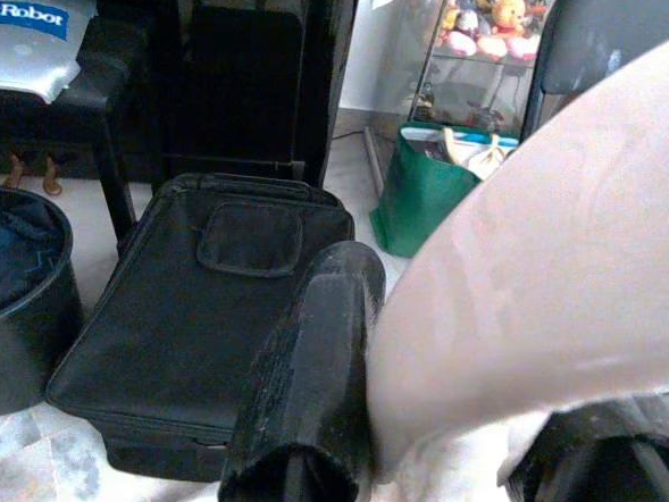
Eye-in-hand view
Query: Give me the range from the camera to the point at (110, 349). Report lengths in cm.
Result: 60.1
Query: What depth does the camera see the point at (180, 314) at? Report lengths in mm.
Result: 662
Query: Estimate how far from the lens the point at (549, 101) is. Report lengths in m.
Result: 0.593
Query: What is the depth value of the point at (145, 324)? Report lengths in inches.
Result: 25.2
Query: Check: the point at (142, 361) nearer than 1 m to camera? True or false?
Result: true
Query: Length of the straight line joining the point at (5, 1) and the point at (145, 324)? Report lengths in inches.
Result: 18.2
